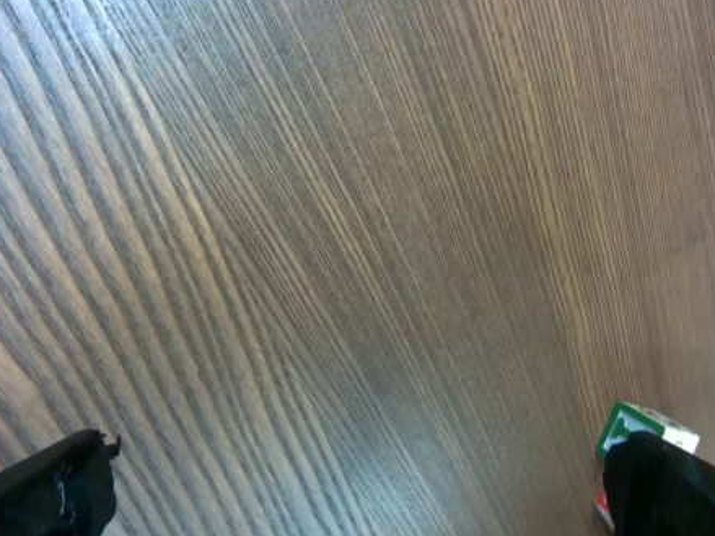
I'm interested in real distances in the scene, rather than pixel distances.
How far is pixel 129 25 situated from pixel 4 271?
0.08 meters

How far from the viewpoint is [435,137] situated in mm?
199

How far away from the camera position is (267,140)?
0.577 feet

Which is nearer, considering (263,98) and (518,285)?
(263,98)

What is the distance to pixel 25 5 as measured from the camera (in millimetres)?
144

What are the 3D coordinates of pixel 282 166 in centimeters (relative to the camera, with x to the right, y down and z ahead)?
(-2.5, -3.4, 18.0)

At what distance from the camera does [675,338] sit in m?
0.28

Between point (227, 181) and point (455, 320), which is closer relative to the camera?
point (227, 181)

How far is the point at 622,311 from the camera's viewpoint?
259 mm

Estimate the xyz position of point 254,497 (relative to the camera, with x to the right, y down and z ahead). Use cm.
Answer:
(-3.9, 8.9, 20.4)

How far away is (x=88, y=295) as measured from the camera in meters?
0.17

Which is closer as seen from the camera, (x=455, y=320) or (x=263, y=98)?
(x=263, y=98)

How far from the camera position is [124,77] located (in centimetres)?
15.6

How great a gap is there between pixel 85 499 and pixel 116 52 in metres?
0.12

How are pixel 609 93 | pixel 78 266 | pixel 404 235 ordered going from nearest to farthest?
1. pixel 78 266
2. pixel 404 235
3. pixel 609 93

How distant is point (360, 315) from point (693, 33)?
0.658 feet

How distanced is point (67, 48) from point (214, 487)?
6.05 inches

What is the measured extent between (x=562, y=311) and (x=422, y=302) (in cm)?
7.6

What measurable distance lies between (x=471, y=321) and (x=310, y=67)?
0.12 m

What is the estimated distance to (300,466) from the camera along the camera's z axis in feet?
0.68

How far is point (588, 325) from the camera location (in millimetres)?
252

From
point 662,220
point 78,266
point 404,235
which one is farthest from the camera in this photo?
point 662,220

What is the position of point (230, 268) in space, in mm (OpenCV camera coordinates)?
(-43, 0, 181)
